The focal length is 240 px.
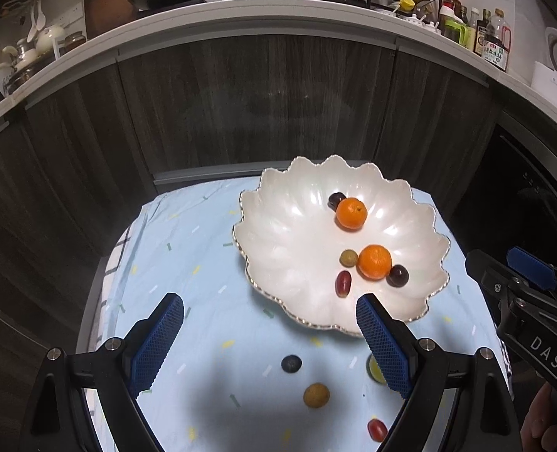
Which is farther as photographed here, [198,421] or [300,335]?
[300,335]

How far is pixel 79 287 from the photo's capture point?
1.962 feet

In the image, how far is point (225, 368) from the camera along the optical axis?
218mm

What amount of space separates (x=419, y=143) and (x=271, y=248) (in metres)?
0.533

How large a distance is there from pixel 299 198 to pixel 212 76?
0.305 meters

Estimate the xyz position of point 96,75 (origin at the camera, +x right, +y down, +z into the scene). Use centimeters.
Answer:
(-38.5, -33.0, 31.7)

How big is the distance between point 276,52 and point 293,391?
537 mm

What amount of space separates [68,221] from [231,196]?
64.9 cm

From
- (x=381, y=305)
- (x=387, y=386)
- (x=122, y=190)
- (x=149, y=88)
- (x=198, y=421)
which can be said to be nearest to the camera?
(x=381, y=305)

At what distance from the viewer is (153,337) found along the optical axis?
72 mm

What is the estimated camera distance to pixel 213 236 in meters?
0.343

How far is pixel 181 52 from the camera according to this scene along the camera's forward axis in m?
0.341

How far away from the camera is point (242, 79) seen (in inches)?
16.05

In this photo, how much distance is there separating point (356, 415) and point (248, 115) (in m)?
0.546

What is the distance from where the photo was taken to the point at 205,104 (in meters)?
0.437

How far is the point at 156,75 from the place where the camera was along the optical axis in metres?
0.364

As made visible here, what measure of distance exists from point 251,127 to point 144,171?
0.295 meters

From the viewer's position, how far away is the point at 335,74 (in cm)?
41.1

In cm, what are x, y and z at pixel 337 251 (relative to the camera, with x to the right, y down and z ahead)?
(8.3, 3.6, 32.5)

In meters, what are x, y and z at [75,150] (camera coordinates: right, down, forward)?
(-0.531, -0.205, 0.431)

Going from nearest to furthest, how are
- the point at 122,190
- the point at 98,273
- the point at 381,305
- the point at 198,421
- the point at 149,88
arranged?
the point at 381,305 < the point at 198,421 < the point at 149,88 < the point at 122,190 < the point at 98,273

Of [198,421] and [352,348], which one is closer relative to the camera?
[198,421]

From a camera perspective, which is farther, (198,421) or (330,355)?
(330,355)
